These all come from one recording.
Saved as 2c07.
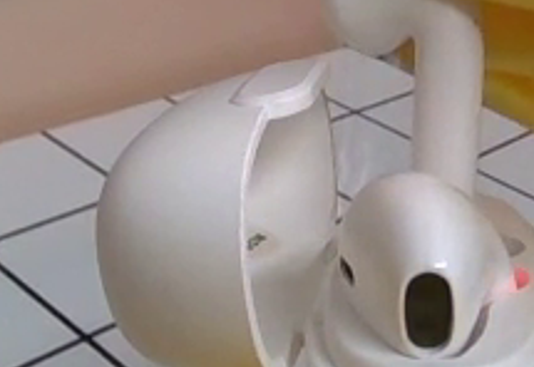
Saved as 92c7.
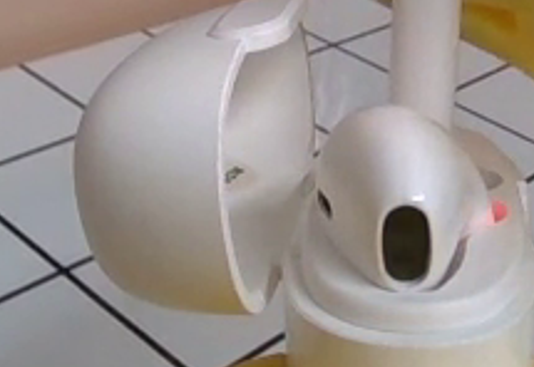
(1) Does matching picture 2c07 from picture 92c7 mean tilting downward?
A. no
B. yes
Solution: A
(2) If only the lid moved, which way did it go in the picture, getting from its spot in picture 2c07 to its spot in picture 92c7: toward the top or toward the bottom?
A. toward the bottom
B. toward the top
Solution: B
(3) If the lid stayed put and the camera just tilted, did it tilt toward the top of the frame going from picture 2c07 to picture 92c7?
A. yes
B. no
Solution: B
